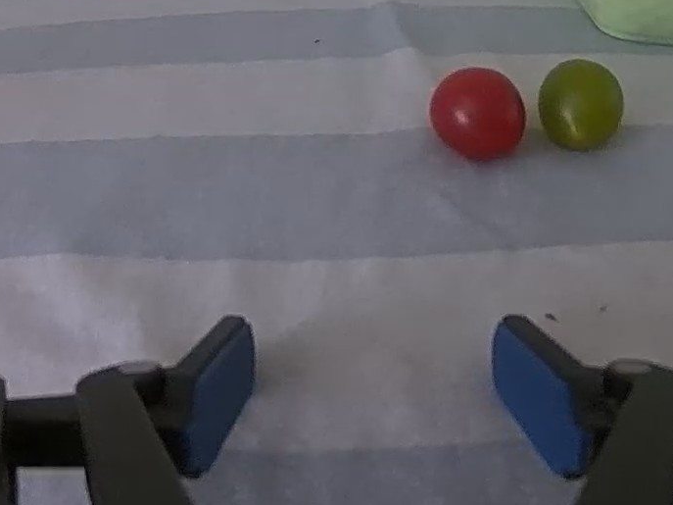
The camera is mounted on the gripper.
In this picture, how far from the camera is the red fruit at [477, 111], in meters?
approx. 0.221 meters

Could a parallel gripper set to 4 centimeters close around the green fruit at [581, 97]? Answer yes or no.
yes

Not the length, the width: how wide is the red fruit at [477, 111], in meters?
approx. 0.030 meters

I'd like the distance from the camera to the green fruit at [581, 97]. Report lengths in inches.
approx. 8.9 inches

